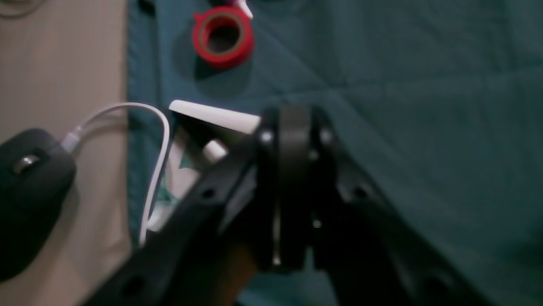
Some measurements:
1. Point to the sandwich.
Sandwich not found.
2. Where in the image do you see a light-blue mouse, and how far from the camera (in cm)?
No light-blue mouse visible.
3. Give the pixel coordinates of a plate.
Not in frame.
4. Depth to the mouse, please. Answer in cm.
28.2
